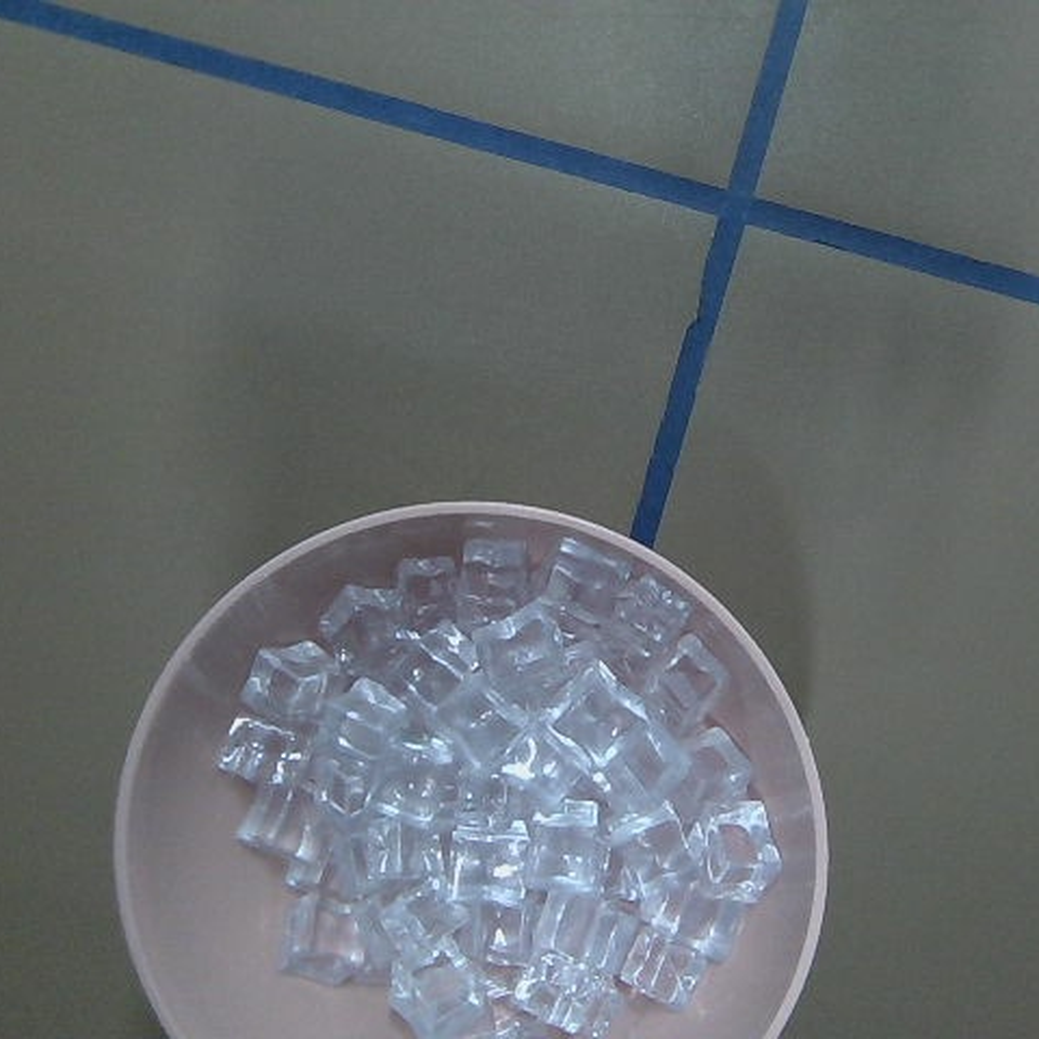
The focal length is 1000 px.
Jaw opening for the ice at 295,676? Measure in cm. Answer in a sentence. The breadth of the ice at 295,676 is about 2.5 cm.
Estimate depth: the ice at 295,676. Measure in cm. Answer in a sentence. The ice at 295,676 sits 32.8 cm from the camera.
